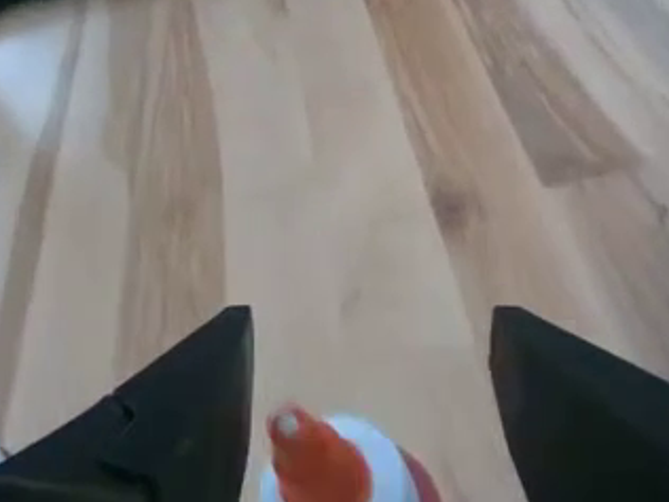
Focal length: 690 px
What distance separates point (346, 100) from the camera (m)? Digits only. 0.33
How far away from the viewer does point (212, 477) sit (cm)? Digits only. 8
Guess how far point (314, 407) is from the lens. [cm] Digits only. 24
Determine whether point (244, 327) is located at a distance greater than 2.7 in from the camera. yes
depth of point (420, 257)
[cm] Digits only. 26
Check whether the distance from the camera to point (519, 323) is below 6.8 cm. no
